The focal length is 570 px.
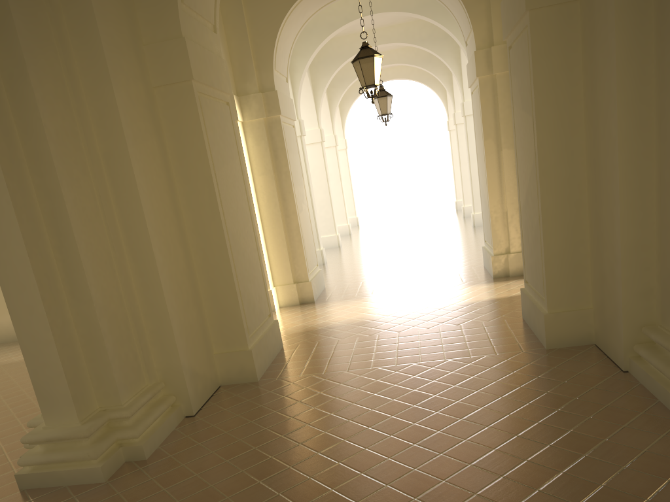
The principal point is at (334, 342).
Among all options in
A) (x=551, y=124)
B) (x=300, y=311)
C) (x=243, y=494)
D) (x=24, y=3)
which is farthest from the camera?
(x=300, y=311)

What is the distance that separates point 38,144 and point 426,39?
53.0ft

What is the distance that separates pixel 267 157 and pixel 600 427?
8.13 m

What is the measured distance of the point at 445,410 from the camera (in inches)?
216

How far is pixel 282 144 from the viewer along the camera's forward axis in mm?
10753

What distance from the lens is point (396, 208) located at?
116ft

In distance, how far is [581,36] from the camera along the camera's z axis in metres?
5.74

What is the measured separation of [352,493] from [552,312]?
11.8 feet

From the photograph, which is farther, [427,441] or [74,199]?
[74,199]

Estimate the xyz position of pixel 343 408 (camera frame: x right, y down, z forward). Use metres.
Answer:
(0.08, 0.69, 5.93)

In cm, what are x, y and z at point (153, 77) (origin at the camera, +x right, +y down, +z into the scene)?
(-201, -294, 634)

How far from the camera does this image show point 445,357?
695 centimetres

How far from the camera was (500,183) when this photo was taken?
34.4 ft

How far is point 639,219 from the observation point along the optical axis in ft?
17.2

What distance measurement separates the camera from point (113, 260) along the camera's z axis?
19.0ft

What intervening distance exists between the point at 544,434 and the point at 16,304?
4.67 metres

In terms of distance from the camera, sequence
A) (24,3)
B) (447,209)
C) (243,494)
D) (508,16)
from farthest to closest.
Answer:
(447,209) → (508,16) → (24,3) → (243,494)

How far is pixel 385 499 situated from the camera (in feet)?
13.7

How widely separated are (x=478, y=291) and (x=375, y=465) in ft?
20.0

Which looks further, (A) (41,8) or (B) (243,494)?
(A) (41,8)

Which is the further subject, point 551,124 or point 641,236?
point 551,124

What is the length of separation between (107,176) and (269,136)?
5.55 m

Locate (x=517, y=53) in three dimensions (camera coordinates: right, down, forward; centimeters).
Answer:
(208, -330, 654)
